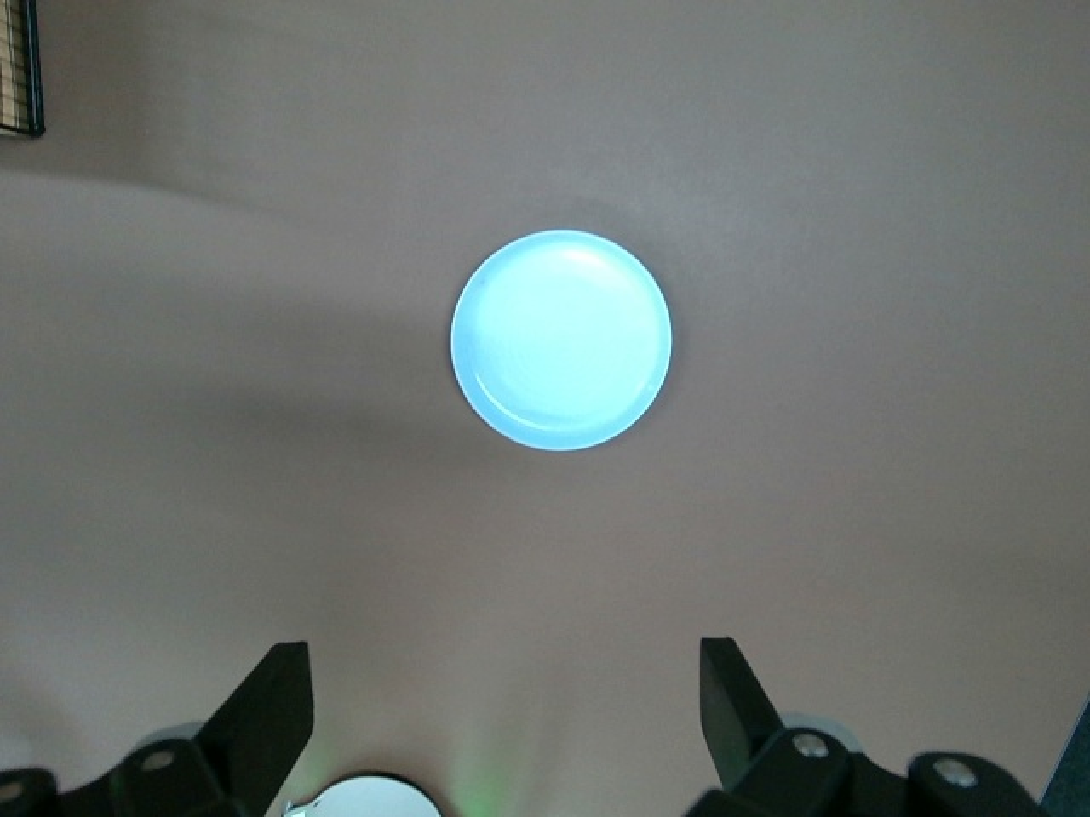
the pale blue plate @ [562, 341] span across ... 0.18 m
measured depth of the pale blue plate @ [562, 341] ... 0.56 m
